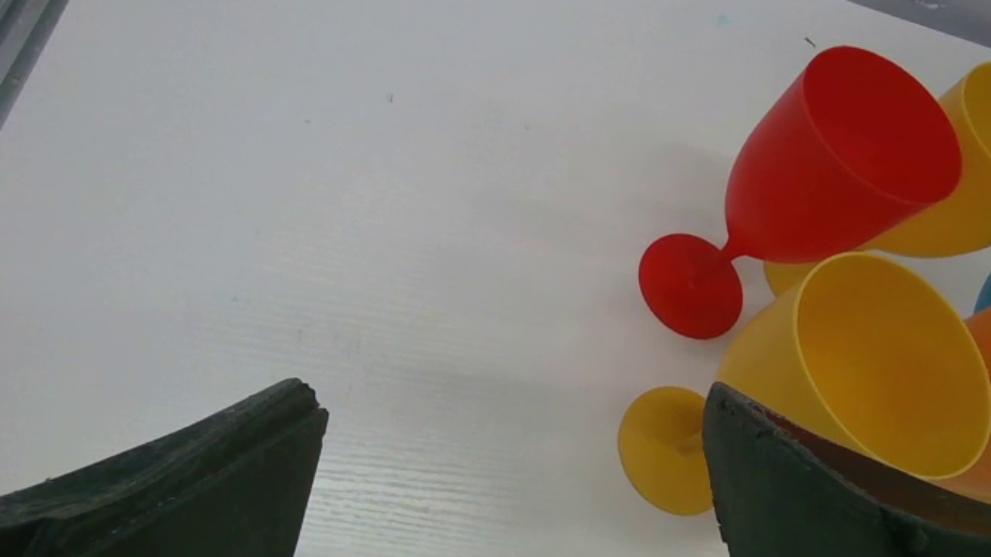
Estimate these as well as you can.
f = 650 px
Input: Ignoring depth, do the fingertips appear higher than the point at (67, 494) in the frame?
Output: Yes.
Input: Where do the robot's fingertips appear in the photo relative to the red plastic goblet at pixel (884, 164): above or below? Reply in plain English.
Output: The robot's fingertips appear below the red plastic goblet at pixel (884, 164) in the photo.
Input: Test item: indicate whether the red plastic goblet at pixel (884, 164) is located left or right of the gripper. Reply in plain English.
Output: Pretty sure it's right.
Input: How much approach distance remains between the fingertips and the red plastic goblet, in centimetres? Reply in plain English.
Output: The red plastic goblet is 17.3 centimetres ahead.
